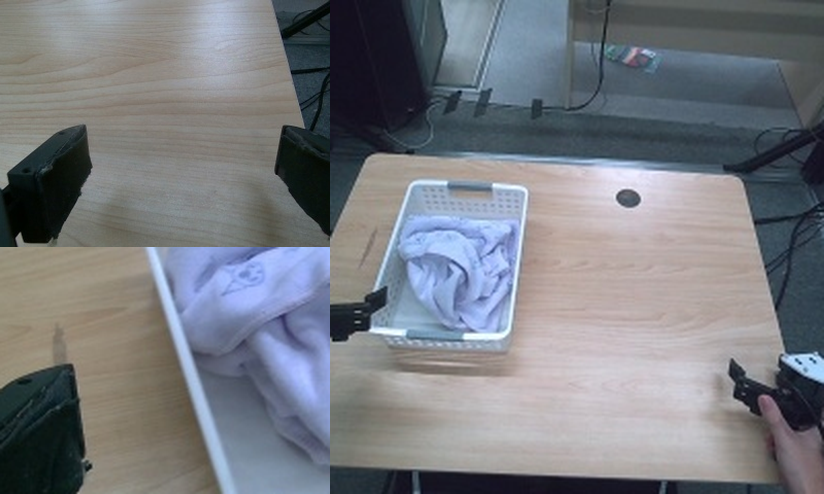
### Along the viewing direction, how far away is point column 221, row 368? Reply in plain English.
The camera is 26.4 cm from point column 221, row 368.

### What distance separates point column 112, row 461 from point column 221, row 368? Reply in plain English.
Best guess: 8.8 cm.

### Tell me if point column 140, row 380 is farther away than point column 255, row 293. Write 1 for yes and 0 for no.
1

### depth check: point column 112, row 461 vs point column 117, row 299, which is farther
Reply in plain English.
Farther: point column 117, row 299

### How far is point column 202, row 264 from where the picture was taken? Reply in plain English.
Depth: 23.5 cm.

